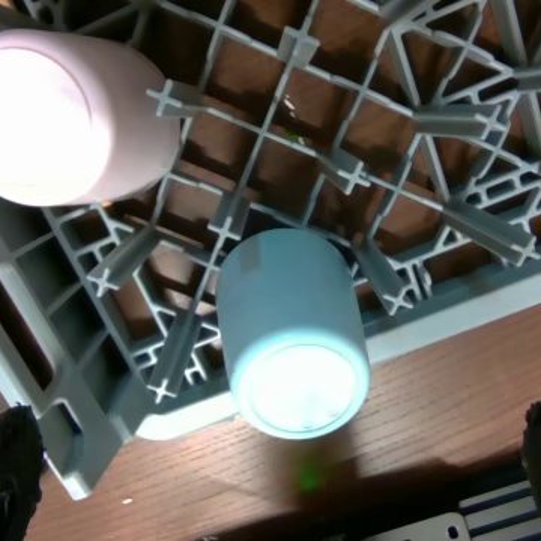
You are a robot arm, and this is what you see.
Q: Suppose you drive the end effector forward by 0.2 m. Would you still come up short of the pale pink cup?
A: No
Q: Which way is the pale pink cup, left or right of the gripper jaws?
A: Left
